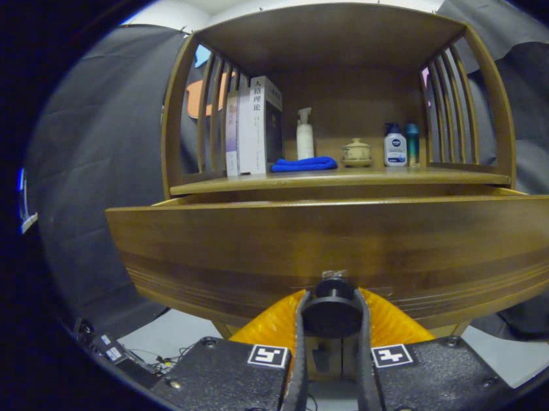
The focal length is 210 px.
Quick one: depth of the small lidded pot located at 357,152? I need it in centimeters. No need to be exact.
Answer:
about 52 centimeters
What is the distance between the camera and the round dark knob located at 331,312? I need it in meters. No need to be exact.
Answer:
about 0.11 meters
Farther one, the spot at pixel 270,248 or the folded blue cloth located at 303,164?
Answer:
the folded blue cloth located at 303,164
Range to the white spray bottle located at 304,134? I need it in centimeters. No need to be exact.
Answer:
about 57 centimeters
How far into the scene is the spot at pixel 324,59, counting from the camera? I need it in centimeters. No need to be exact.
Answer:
about 47 centimeters
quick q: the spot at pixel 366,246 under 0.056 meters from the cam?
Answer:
no
